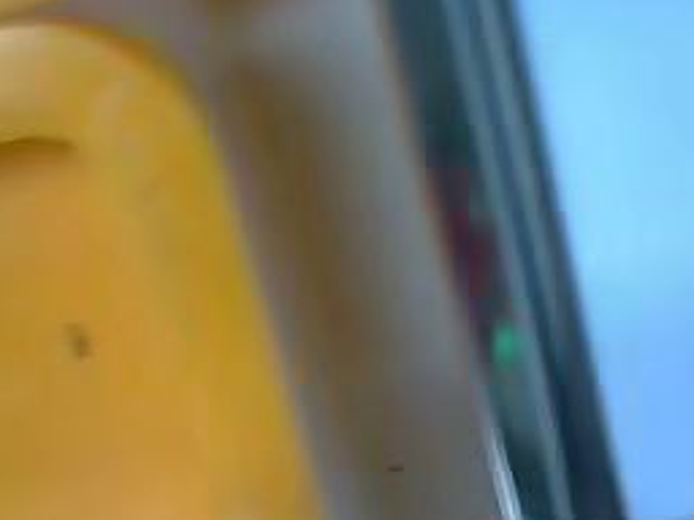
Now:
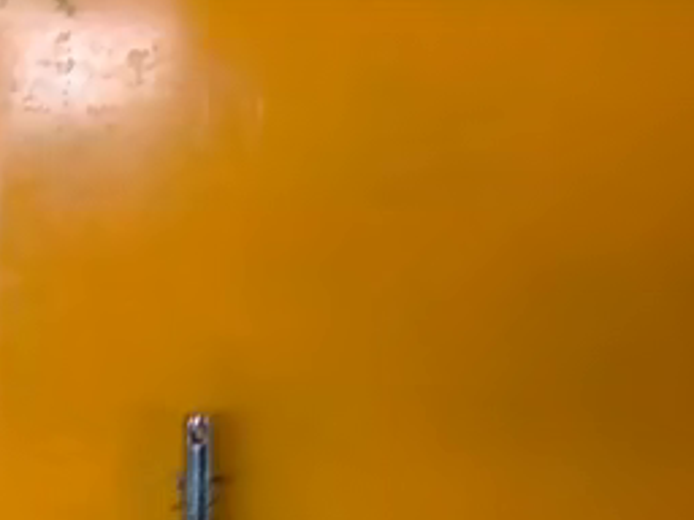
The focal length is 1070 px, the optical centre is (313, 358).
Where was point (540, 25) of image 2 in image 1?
out of view
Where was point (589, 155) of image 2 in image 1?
out of view
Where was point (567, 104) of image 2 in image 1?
out of view
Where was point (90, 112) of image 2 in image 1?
out of view
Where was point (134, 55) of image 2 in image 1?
out of view
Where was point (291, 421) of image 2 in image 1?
out of view
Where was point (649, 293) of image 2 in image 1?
out of view
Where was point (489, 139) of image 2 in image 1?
out of view
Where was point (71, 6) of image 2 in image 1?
out of view
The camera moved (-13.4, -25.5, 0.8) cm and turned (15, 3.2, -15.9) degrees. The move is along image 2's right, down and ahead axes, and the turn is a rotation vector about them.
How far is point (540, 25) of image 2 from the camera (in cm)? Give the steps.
Match in image 1: out of view, so can't triangulate
Depth ≈ 15.5 cm
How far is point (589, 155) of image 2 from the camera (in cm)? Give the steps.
Match in image 1: out of view, so can't triangulate
Depth ≈ 15.8 cm
